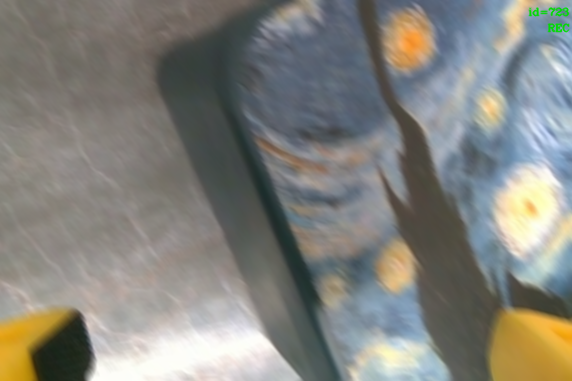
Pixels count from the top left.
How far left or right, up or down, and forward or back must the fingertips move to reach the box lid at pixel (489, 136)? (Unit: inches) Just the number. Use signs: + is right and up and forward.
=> [1.8, 1.0, 1.3]
